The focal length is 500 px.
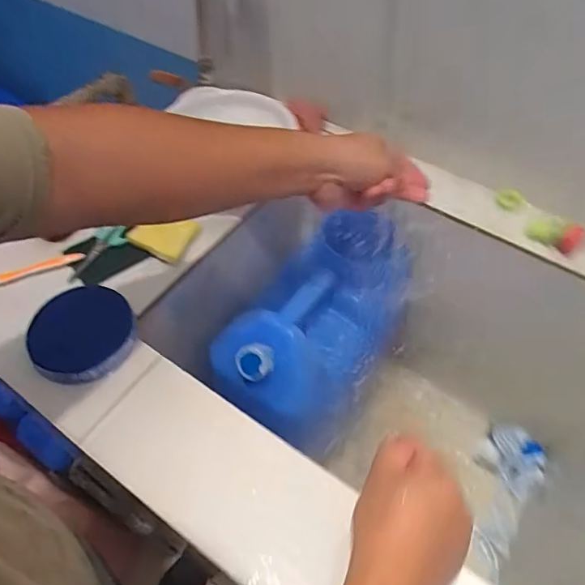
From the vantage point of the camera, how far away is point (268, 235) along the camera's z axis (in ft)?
2.567

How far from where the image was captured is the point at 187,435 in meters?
0.534

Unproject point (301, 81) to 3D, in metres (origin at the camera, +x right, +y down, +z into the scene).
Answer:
(0.016, -0.363, 0.855)

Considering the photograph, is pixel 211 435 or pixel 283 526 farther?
pixel 211 435

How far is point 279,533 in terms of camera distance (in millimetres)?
466

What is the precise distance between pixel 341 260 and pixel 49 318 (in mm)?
364

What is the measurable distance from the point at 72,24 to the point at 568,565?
143.8cm

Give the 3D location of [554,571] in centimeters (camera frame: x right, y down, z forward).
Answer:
(38.9, 41.4, 74.1)

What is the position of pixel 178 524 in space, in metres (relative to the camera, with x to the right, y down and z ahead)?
(-0.109, 0.222, 0.477)

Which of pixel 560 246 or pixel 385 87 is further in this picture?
pixel 385 87

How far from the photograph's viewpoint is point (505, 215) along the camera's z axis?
706 millimetres

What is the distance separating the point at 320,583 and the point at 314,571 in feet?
0.034

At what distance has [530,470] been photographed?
0.877 meters

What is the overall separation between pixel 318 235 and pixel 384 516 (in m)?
0.376

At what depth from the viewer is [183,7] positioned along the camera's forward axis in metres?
0.803

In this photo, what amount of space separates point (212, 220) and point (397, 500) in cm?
48.3

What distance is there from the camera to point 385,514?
35.8cm

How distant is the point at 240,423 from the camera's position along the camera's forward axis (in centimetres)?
53.6

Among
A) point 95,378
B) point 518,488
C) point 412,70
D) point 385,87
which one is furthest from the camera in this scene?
point 518,488

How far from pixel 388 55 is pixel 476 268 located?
1.037ft

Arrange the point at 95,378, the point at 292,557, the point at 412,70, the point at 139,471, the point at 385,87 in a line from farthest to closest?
the point at 385,87 > the point at 412,70 > the point at 95,378 > the point at 139,471 > the point at 292,557

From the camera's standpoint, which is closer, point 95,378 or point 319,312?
point 95,378

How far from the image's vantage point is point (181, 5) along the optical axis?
79.9 centimetres
